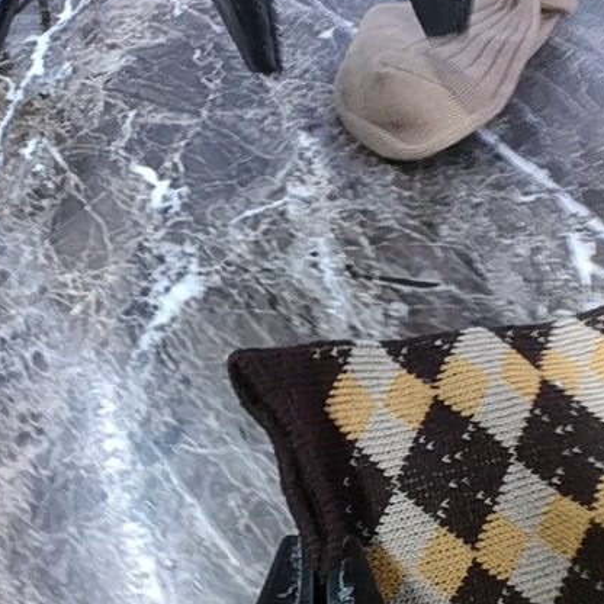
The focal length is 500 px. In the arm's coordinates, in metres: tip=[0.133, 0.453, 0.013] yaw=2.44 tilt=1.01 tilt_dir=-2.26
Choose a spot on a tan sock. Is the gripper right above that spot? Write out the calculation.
Tan sock: pixel (414, 93)
Where the gripper would land: (320, 557)
Offset right in the image ≈ 0.031 m
Offset up in the image ≈ 0.127 m
Image right, in the arm's axes = (cos(yaw), sin(yaw)) = (cos(2.44), sin(2.44)) = (-0.764, 0.645)
Image up, in the arm's axes = (-sin(yaw), cos(yaw)) = (-0.645, -0.764)
Move = offset right · image right + offset up · image up = 0.031 · (-0.764, 0.645) + 0.127 · (-0.645, -0.764) = (-0.106, -0.077) m
New position = tip + move = (0.133, 0.453) + (-0.106, -0.077) = (0.027, 0.376) m
Length of the move = √((-0.106)² + (-0.077)²) = 0.131 m
Lined up (within 0.02 m)? 0.131 ≥ 0.02, so no
